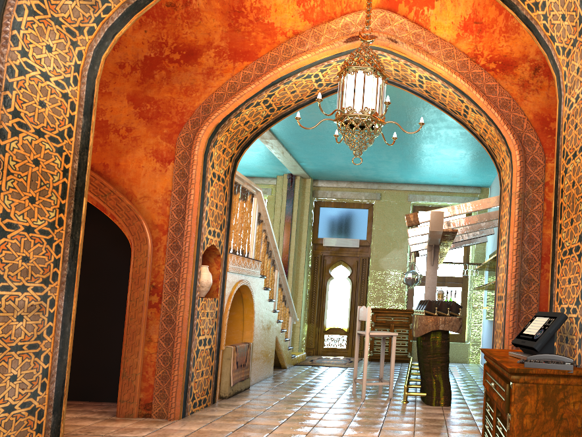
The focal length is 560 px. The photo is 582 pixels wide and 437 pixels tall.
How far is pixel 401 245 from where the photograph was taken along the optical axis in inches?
549

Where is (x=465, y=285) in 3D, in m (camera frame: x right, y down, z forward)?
(4.30, 1.65, 13.48)

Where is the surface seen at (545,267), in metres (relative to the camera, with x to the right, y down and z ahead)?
(2.81, 0.53, 5.84)

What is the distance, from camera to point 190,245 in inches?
265

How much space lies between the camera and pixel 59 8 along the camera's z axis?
438 cm

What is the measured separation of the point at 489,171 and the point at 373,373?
5.11m

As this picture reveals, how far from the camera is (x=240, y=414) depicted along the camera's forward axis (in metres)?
6.75

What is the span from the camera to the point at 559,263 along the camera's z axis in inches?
144

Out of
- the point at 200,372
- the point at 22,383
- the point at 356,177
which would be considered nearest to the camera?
the point at 22,383

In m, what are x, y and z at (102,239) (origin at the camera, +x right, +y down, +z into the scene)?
(-2.33, 0.30, 7.93)

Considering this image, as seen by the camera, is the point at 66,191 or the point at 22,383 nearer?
the point at 22,383

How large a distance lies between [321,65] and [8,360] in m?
4.56

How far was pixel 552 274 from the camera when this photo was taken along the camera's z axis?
3.83 m

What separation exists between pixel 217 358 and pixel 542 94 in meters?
5.17

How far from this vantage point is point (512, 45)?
6.29m

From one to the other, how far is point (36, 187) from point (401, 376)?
25.7 feet

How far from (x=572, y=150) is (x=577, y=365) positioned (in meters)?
1.46

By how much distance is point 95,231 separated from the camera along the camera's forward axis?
7.96m

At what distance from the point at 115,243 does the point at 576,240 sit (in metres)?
6.08

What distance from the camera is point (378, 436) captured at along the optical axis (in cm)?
564

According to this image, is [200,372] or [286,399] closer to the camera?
[200,372]

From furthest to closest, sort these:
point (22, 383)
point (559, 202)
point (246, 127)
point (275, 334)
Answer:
1. point (275, 334)
2. point (246, 127)
3. point (22, 383)
4. point (559, 202)

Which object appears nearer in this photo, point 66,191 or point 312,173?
point 66,191
